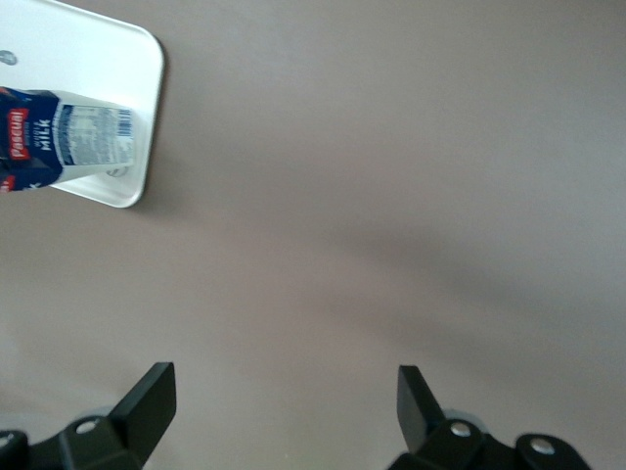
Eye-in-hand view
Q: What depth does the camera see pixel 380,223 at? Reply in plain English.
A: Pixel 380,223 has a depth from the camera of 18.4 in.
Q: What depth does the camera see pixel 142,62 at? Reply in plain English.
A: Pixel 142,62 has a depth from the camera of 17.5 in.
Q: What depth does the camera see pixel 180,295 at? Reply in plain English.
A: Pixel 180,295 has a depth from the camera of 20.8 in.
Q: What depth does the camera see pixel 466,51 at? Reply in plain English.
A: Pixel 466,51 has a depth from the camera of 16.0 in.
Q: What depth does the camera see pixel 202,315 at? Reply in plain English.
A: Pixel 202,315 has a depth from the camera of 21.0 in.
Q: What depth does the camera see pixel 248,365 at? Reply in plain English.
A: Pixel 248,365 has a depth from the camera of 21.6 in.
